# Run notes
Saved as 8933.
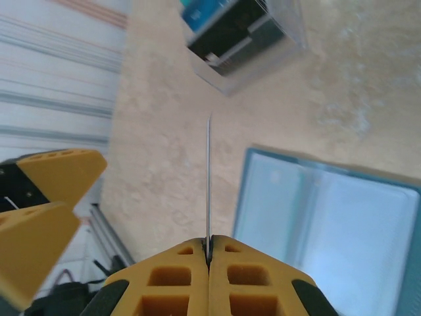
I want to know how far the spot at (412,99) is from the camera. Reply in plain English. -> Along the camera's viewing axis, the spot at (412,99) is 16.5 cm out.
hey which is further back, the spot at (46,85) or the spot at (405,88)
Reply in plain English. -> Of the spot at (46,85) and the spot at (405,88), the camera is farther from the spot at (46,85).
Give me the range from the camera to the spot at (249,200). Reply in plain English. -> Along the camera's viewing axis, the spot at (249,200) is 25.3 cm out.
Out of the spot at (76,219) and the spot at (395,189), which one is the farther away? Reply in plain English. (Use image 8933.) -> Of the spot at (76,219) and the spot at (395,189), the one sitting further away is the spot at (395,189).
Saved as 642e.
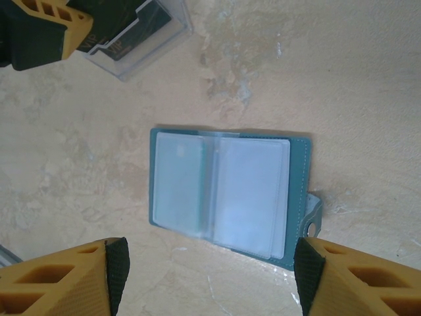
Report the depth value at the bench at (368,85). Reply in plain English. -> The distance between the lens and the bench at (368,85) is 17.6 cm.
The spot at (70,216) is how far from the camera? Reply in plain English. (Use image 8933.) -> The range from the camera to the spot at (70,216) is 12.0 cm.
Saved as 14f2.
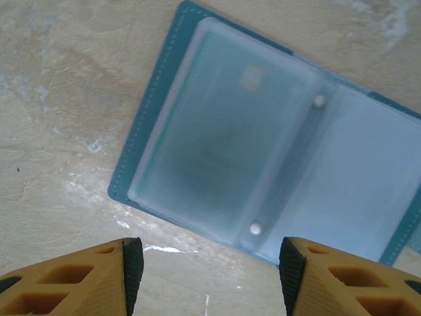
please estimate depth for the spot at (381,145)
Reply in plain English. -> Measured from the camera, the spot at (381,145) is 12.8 cm away.
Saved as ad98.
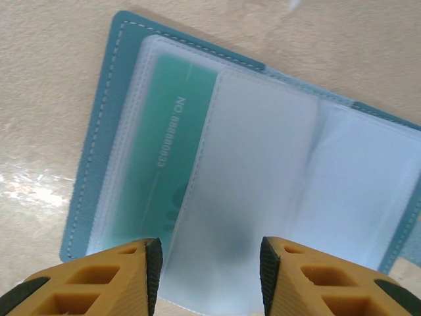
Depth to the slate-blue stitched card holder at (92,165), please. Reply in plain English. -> The slate-blue stitched card holder at (92,165) is at a depth of 9.9 cm.
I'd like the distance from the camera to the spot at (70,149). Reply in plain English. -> The image puts the spot at (70,149) at a depth of 10.4 cm.
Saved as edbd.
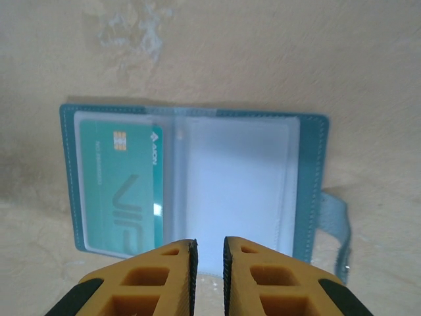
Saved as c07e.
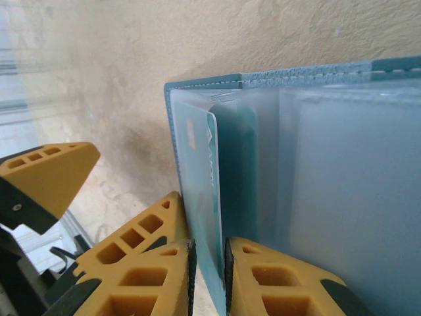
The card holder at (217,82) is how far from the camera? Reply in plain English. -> The distance between the lens and the card holder at (217,82) is 10.8 cm.
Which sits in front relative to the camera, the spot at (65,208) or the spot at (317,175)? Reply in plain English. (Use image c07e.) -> Of the spot at (65,208) and the spot at (317,175), nearest the camera position is the spot at (317,175).
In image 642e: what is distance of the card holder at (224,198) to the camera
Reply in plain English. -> In camera coordinates, the card holder at (224,198) has a depth of 22.8 cm.
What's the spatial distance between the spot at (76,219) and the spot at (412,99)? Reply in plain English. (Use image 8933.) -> The real-world distance between the spot at (76,219) and the spot at (412,99) is approximately 20.9 cm.
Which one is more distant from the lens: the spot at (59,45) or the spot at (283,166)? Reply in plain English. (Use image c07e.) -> Of the spot at (59,45) and the spot at (283,166), the camera is farther from the spot at (59,45).
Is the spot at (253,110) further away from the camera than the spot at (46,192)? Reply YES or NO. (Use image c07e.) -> NO.
